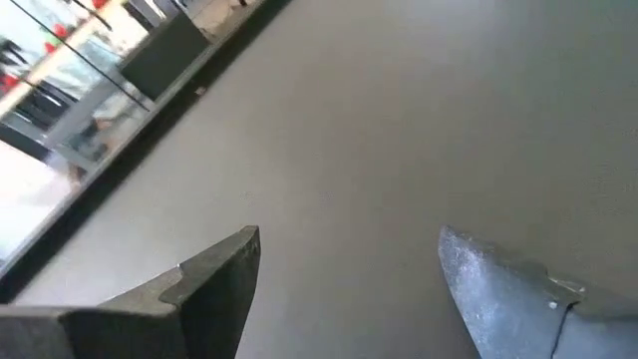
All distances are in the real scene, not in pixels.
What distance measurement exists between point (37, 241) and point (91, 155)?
279.0cm

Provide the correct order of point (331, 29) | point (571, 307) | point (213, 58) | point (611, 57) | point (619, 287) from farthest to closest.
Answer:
point (213, 58), point (331, 29), point (611, 57), point (619, 287), point (571, 307)

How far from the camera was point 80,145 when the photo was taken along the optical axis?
2.526 m

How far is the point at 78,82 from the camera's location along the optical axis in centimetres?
238.4

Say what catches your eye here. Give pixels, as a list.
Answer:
- black mat (399, 120)

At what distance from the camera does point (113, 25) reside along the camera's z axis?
7.541 ft

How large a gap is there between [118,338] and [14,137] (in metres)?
3.539

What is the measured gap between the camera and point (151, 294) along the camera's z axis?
0.202 ft

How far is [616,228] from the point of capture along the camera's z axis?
0.311 feet

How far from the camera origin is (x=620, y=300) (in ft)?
0.196

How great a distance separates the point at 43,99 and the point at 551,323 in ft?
10.323

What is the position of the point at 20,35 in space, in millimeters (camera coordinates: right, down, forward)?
(-2136, -1045, 2273)

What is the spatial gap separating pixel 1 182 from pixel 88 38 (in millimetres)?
1576

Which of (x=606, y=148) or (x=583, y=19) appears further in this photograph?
(x=583, y=19)

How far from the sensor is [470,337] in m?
0.097

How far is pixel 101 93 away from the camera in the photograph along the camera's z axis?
247.8cm

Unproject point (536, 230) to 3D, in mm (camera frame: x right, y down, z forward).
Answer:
(70, 16, 104)

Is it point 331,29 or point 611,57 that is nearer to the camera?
point 611,57
